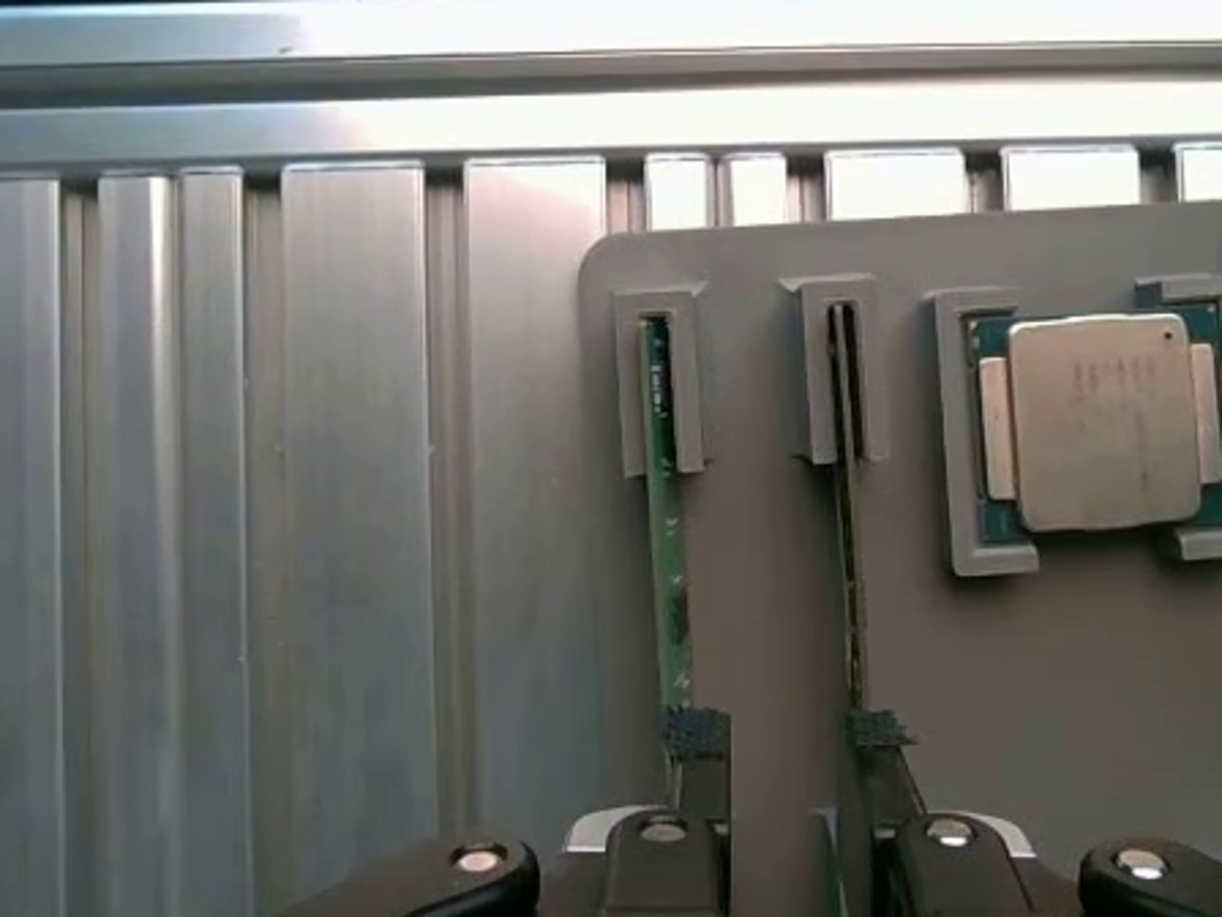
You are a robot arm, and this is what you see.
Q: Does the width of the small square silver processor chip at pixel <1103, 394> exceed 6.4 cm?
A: no
